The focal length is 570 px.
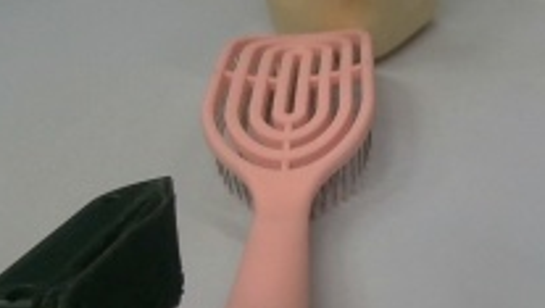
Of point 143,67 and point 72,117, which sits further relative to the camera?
point 143,67

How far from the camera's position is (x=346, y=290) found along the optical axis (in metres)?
0.200

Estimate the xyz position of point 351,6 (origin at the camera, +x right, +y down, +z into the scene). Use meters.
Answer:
(0.042, -0.076, 0.295)

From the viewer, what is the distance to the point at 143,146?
295mm

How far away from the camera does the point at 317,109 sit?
9.79 inches

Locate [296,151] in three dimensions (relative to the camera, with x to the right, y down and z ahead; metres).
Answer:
(0.010, -0.001, 0.226)

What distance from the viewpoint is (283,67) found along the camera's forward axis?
272 millimetres

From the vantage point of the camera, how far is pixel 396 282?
7.81 inches

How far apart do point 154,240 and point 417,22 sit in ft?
0.900

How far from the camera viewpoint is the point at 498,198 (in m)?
0.221

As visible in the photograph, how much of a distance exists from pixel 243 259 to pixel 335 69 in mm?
112

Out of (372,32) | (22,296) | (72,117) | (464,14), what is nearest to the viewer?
(22,296)

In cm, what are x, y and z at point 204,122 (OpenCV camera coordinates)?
(-2.6, -1.2, 23.8)

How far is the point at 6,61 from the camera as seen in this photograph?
39.7 cm

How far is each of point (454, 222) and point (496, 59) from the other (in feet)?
0.430

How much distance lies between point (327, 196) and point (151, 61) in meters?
0.178

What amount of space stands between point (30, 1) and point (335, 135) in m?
0.344

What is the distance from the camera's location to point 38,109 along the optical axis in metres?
0.341

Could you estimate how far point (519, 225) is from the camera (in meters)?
0.208

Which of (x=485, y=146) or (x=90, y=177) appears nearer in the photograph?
(x=485, y=146)

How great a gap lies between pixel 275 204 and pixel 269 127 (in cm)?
4.6

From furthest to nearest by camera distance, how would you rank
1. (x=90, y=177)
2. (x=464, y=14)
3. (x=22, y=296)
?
(x=464, y=14) > (x=90, y=177) > (x=22, y=296)
